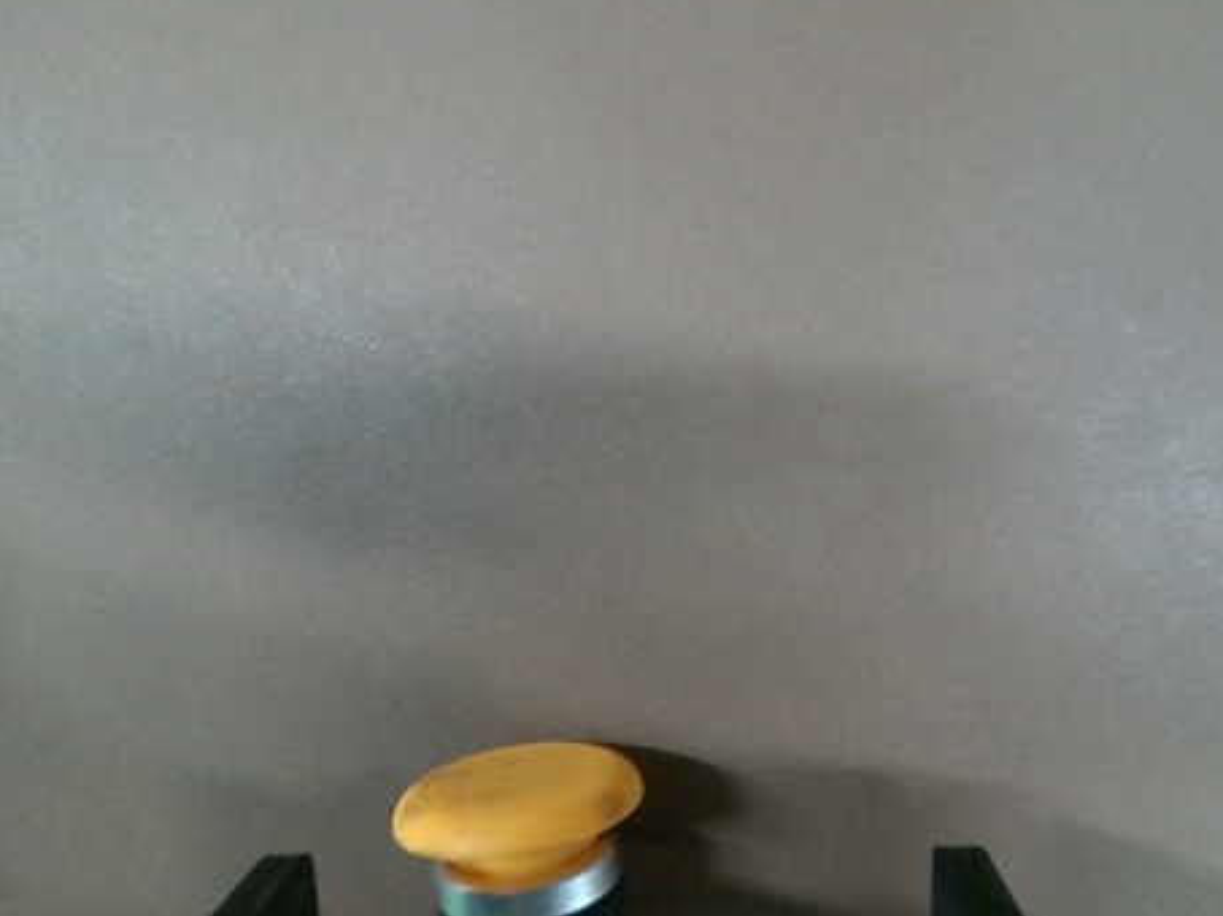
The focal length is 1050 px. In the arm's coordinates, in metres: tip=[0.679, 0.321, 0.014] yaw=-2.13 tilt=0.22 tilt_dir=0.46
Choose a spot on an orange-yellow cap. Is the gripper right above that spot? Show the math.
Orange-yellow cap: at (519, 801)
Spot straight below the gripper: (625, 868)
Gap right in the picture ≈ -0.013 m
Gap up in the picture ≈ 0.014 m
Picture right, in the arm's axes = (cos(yaw), sin(yaw)) = (cos(-2.13), sin(-2.13)) = (-0.531, -0.848)
Picture up, in the arm's axes = (-sin(yaw), cos(yaw)) = (0.848, -0.531)
Move = gap right × picture right + gap up × picture up = -0.013 × (-0.531, -0.848) + 0.014 × (0.848, -0.531) = (0.019, 0.004) m
New position = tip + move = (0.679, 0.321) + (0.019, 0.004) = (0.698, 0.325) m
Length of the move = √(0.019² + 0.004²) = 0.019 m
Lined up (within 0.02 m)? 0.019 < 0.02, so yes
